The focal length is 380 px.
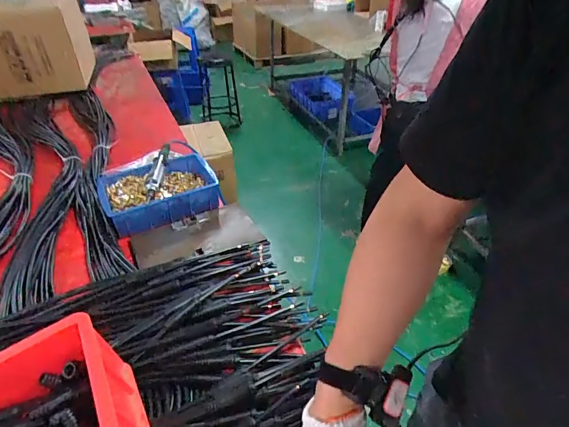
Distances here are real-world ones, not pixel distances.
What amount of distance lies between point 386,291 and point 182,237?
64.6 centimetres

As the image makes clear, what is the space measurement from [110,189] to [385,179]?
4.102ft

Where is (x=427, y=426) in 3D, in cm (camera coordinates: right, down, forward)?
(22.6, 33.6, 59.9)

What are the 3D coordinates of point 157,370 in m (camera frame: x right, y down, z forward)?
(-0.207, 0.255, 0.617)

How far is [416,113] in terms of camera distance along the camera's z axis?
1603 millimetres

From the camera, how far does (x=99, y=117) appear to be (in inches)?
59.20

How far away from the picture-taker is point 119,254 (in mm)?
881

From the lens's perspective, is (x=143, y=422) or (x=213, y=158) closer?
(x=143, y=422)

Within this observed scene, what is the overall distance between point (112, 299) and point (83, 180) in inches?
20.73

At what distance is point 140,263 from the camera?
0.888 meters

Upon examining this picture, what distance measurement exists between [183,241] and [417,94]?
1184 millimetres

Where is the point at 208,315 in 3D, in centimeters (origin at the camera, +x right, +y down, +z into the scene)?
(-13.7, 18.3, 68.0)

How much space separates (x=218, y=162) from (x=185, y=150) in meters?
1.006

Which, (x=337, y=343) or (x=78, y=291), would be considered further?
(x=78, y=291)

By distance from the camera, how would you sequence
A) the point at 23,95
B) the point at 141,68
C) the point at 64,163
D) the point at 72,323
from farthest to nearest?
the point at 141,68, the point at 23,95, the point at 64,163, the point at 72,323

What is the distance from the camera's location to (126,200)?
1000mm

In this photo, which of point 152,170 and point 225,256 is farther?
point 152,170

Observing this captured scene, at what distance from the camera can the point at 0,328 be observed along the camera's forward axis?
69.6cm

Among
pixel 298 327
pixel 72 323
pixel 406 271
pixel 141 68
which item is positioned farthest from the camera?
pixel 141 68

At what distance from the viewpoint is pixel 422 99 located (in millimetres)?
1617

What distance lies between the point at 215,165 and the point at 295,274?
821mm

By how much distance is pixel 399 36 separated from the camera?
4.791 feet

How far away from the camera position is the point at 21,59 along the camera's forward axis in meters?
1.553
